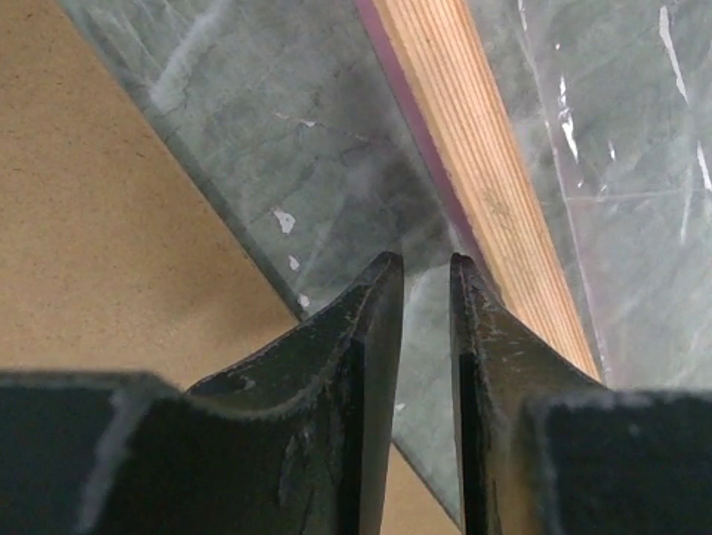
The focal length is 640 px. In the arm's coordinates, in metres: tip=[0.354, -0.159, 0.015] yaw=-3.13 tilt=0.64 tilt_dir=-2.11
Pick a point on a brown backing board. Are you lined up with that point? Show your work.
Brown backing board: at (30, 248)
Where the gripper would land if lowered vertically: (416, 255)
Gap right in the image ≈ -0.077 m
Gap up in the image ≈ 0.017 m
Image right, in the arm's axes = (cos(yaw), sin(yaw)) = (cos(-3.13), sin(-3.13)) = (-1.000, -0.012)
Image up, in the arm's axes = (-sin(yaw), cos(yaw)) = (0.012, -1.000)
Move = gap right * image right + gap up * image up = -0.077 * (-1.000, -0.012) + 0.017 * (0.012, -1.000) = (0.077, -0.016) m
Goal = tip + move = (0.354, -0.159) + (0.077, -0.016) = (0.431, -0.175) m
Distance to move = sqrt(0.077^2 + (-0.016)^2) = 0.079 m
Lined up (within 0.02 m)? 0.079 >= 0.02, so no
